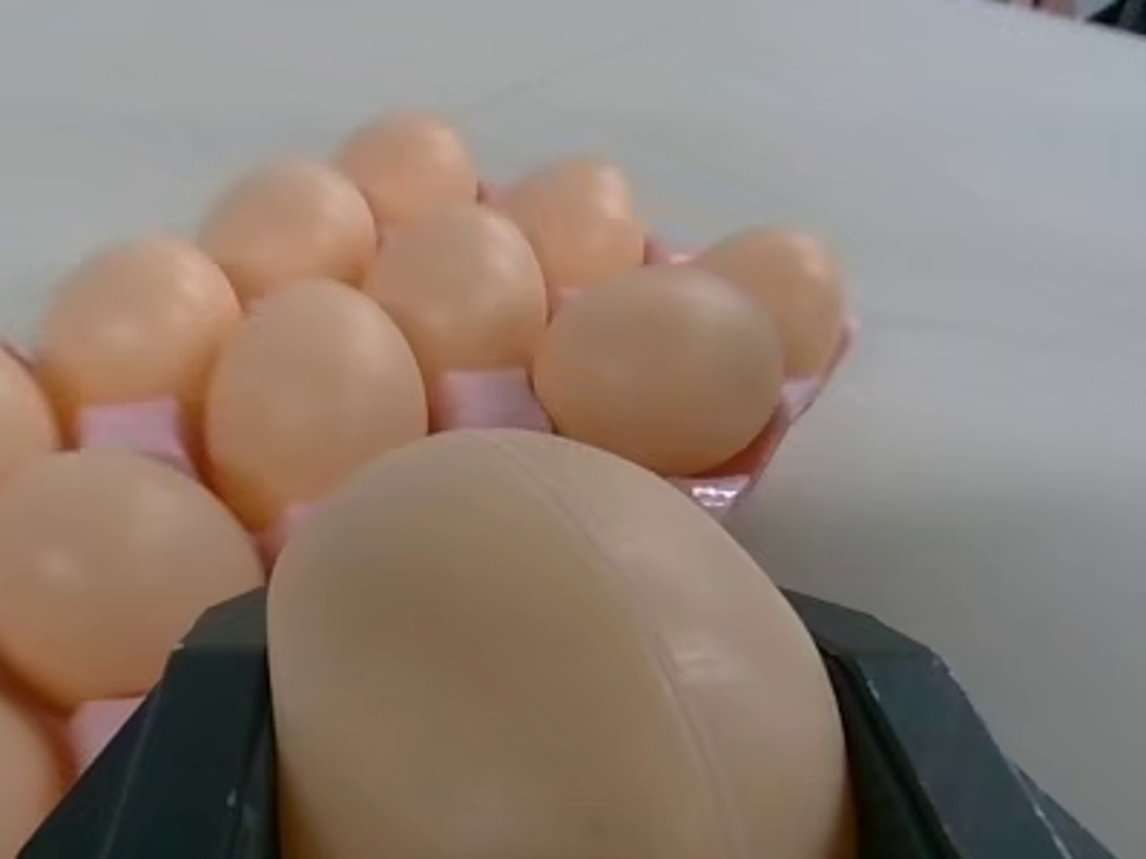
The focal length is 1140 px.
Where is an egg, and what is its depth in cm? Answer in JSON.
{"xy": [656, 369], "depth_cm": 20.4}
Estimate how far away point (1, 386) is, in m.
0.192
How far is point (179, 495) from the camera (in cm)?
17.1
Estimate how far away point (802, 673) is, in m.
0.073
